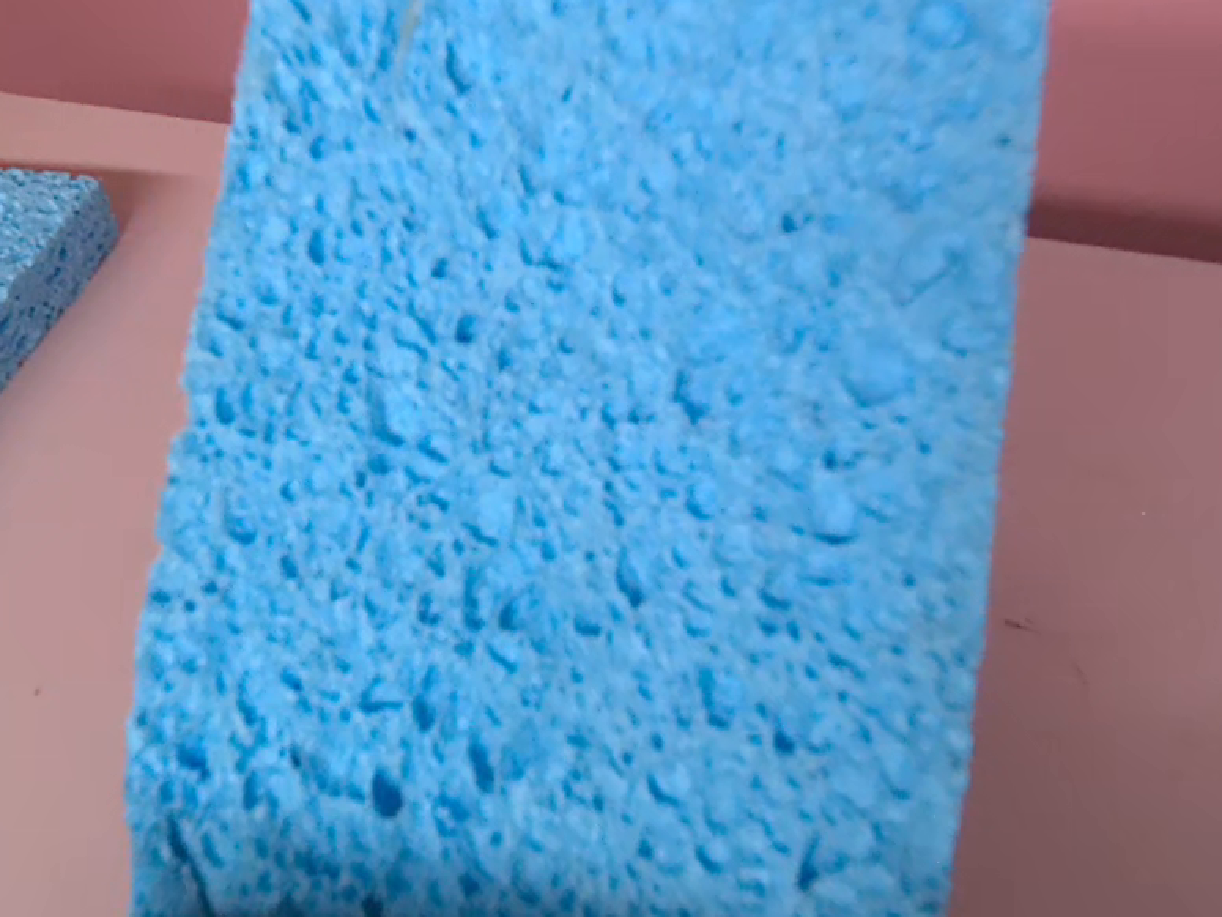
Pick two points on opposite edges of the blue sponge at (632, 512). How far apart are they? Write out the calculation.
Actual size ≈ 6.8 cm
Endpoints: (174, 458), (988, 554)
Size in the image = √((988 - 174)² + (554 - 458)²) = 820 px
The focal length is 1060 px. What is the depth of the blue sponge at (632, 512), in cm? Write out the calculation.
Distance = focal length × actual size / size in the image = 1060 × 6.8 / 820 = 8.8 cm
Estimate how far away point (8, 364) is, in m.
0.199
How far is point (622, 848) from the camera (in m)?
0.083
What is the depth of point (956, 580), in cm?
8.2
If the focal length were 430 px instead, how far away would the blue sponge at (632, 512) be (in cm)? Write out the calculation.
Distance = focal length × actual size / size in the image = 430 × 6.8 / 820 = 3.6 cm
